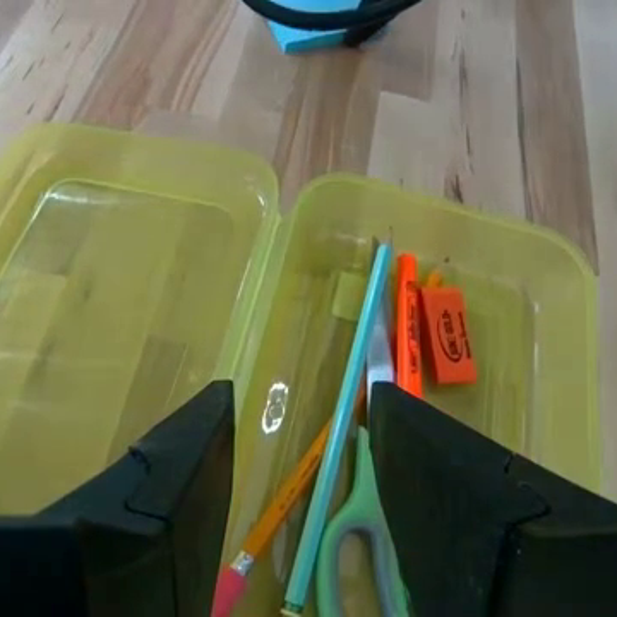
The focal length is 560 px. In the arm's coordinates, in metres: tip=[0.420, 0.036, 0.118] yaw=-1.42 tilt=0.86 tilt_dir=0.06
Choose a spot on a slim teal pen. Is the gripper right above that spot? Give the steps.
Slim teal pen: pixel (377, 283)
Spot straight below the gripper: (259, 514)
Offset right in the picture ≈ 0.055 m
Offset up in the picture ≈ 0.104 m
Picture right, in the arm's axes = (cos(yaw), sin(yaw)) = (cos(-1.42), sin(-1.42)) = (0.150, -0.989)
Picture up, in the arm's axes = (-sin(yaw), cos(yaw)) = (0.989, 0.150)
Move = offset right * picture right + offset up * picture up = 0.055 * (0.150, -0.989) + 0.104 * (0.989, 0.150) = (0.111, -0.039) m
Target = tip + move = (0.420, 0.036) + (0.111, -0.039) = (0.531, -0.003) m
Length of the move = sqrt(0.111^2 + (-0.039)^2) = 0.118 m
Lined up (within 0.02 m)? 0.118 >= 0.02, so no
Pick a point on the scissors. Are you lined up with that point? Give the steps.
Scissors: pixel (357, 520)
Spot straight below the gripper: (259, 514)
Offset right in the picture ≈ 0.037 m
Offset up in the picture ≈ -0.003 m
Picture right, in the arm's axes = (cos(yaw), sin(yaw)) = (cos(-1.42), sin(-1.42)) = (0.150, -0.989)
Picture up, in the arm's axes = (-sin(yaw), cos(yaw)) = (0.989, 0.150)
Move = offset right * picture right + offset up * picture up = 0.037 * (0.150, -0.989) + (-0.003) * (0.989, 0.150) = (0.003, -0.037) m
Target = tip + move = (0.420, 0.036) + (0.003, -0.037) = (0.423, -0.001) m
Length of the move = sqrt(0.003^2 + (-0.037)^2) = 0.037 m
Lined up (within 0.02 m)? 0.037 >= 0.02, so no
